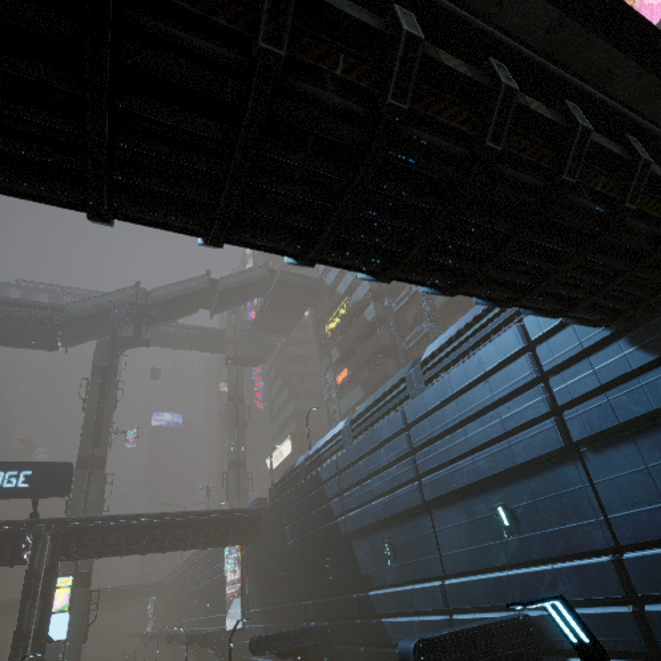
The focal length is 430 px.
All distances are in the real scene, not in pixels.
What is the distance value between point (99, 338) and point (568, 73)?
148ft

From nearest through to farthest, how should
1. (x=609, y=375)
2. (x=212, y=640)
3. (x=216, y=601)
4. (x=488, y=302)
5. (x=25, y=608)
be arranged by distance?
(x=488, y=302) → (x=609, y=375) → (x=25, y=608) → (x=212, y=640) → (x=216, y=601)

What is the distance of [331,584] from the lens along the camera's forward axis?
19.6 m

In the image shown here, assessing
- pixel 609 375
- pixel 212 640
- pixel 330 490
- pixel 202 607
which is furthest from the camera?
pixel 202 607

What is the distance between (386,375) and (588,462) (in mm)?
25547

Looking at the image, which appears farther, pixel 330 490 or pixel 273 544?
pixel 273 544

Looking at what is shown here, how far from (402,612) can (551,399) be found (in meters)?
9.59

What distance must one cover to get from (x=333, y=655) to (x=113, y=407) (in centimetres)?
3058

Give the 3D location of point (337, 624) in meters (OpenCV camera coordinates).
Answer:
(0.32, 13.22, 18.24)

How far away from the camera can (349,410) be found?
4029cm

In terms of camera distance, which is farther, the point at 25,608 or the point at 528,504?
the point at 25,608

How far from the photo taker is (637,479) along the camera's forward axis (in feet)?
28.2

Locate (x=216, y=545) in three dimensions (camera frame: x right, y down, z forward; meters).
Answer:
(-7.92, 15.07, 28.86)

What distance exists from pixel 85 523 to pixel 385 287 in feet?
93.7

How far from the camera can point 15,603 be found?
61417 mm

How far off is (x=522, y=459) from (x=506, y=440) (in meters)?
0.71

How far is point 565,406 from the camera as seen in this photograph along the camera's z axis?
10148 millimetres

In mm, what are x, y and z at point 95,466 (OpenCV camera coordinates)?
(-20096, 11729, 36180)

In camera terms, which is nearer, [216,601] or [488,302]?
[488,302]

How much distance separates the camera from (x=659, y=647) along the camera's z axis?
7620mm

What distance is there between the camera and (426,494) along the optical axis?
1416 cm

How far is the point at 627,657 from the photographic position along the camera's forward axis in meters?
8.18

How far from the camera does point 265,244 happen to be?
592cm
